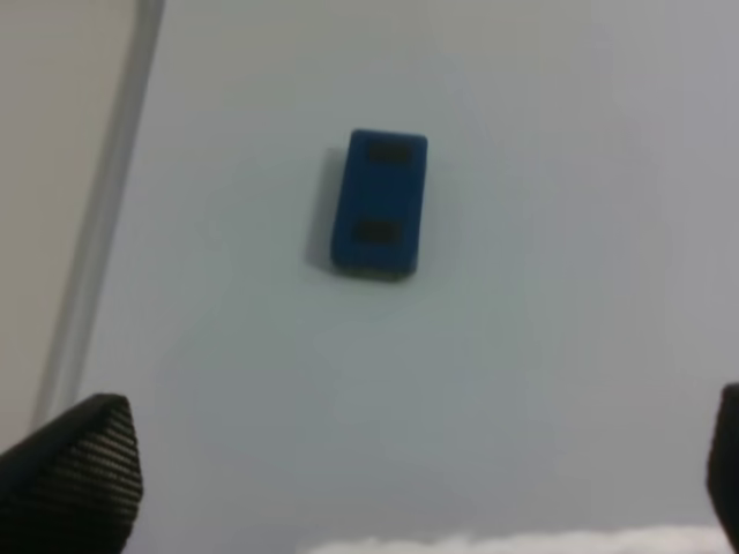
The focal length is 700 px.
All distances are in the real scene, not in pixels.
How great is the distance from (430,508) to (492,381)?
8.7 centimetres

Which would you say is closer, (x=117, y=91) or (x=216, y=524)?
(x=216, y=524)

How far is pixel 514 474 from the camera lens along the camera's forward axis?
0.395 meters

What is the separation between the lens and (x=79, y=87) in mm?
539

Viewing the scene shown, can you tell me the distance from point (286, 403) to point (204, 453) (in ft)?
0.175

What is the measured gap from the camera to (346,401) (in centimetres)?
41.8

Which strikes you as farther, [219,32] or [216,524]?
[219,32]

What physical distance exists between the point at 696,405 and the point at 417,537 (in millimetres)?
184

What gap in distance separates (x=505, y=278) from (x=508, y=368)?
64 millimetres

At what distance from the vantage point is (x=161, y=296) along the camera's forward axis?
1.485 ft

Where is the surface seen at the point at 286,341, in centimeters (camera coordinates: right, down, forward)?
(-5.1, 4.3, 43.9)

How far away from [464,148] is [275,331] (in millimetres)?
199

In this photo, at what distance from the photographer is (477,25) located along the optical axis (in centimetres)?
58.4

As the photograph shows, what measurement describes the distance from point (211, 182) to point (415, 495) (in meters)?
0.256

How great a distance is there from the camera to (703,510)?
0.386 meters

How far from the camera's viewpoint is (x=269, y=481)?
390 millimetres

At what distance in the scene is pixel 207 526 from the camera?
375 millimetres

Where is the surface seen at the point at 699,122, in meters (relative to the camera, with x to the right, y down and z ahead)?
(0.246, -0.112, 0.527)

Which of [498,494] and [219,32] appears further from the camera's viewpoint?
[219,32]

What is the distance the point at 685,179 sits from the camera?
1.646 feet

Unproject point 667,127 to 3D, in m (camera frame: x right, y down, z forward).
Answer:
(0.222, -0.108, 0.526)
